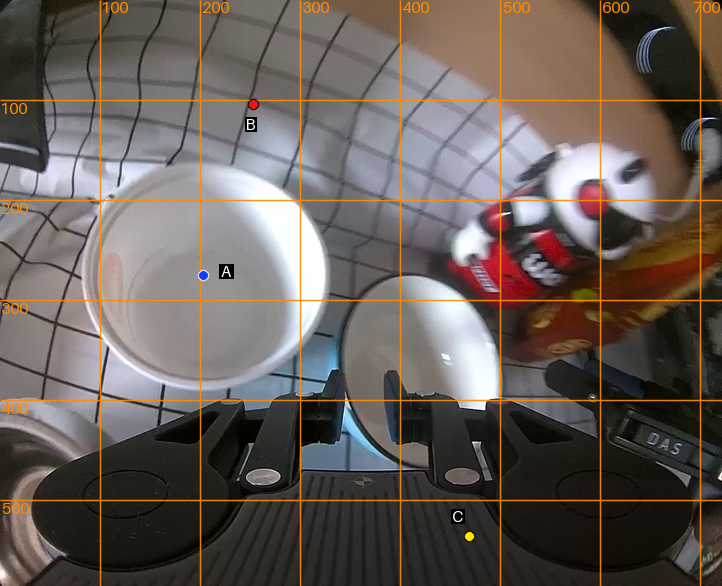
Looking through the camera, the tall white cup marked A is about 9.5 inches away.
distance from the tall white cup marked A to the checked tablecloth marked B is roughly 5.3 inches
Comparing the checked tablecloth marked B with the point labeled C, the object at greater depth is the checked tablecloth marked B.
